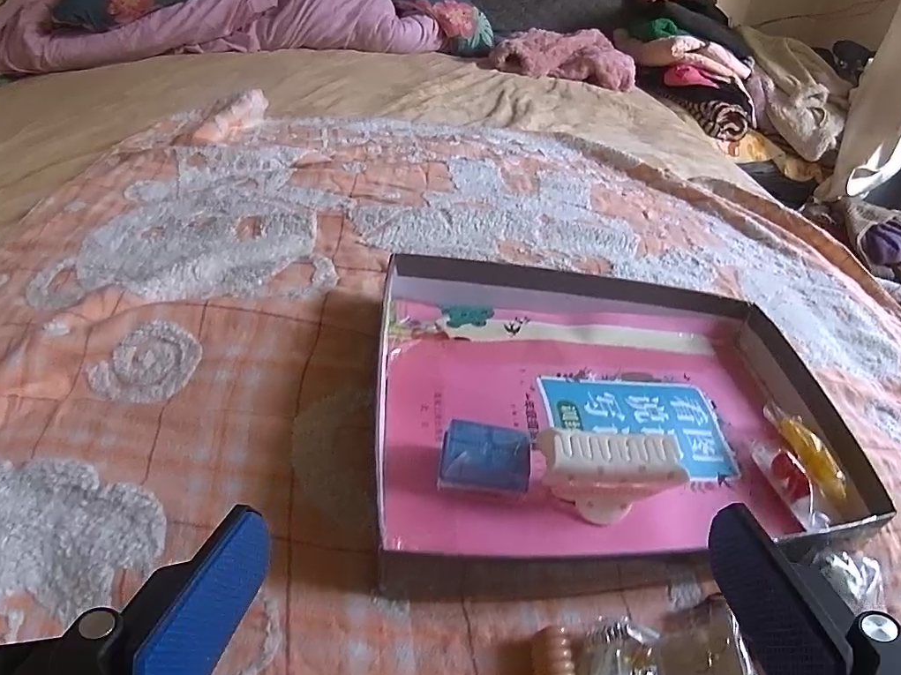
Across, is the small blue box bigger than 10 cm?
nope
